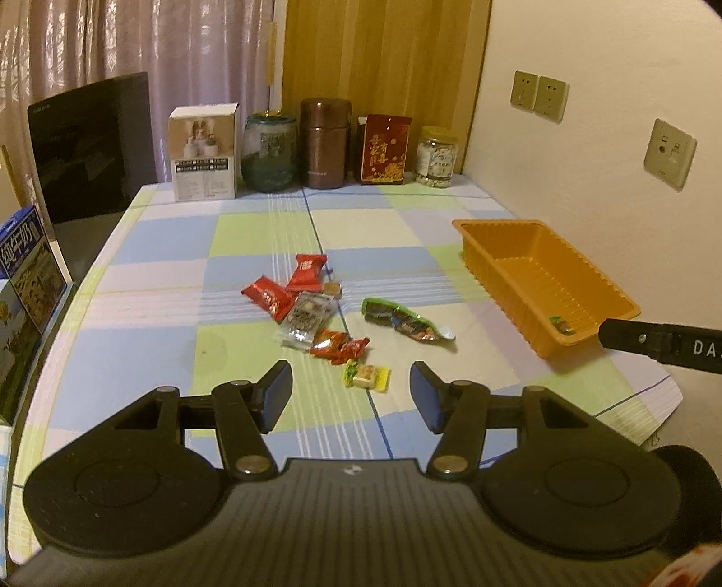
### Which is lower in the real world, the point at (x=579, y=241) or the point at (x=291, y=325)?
the point at (x=291, y=325)

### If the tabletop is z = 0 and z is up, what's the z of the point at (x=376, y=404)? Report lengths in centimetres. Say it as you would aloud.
zero centimetres

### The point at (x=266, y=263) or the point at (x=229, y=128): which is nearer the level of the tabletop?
the point at (x=266, y=263)

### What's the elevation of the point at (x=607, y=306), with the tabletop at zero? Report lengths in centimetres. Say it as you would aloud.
four centimetres

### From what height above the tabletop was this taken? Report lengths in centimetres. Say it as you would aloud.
twenty-eight centimetres

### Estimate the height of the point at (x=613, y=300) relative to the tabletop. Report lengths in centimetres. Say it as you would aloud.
five centimetres

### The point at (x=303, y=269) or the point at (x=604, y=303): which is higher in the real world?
the point at (x=604, y=303)

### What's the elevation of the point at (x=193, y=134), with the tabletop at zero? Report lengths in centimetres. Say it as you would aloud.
fifteen centimetres

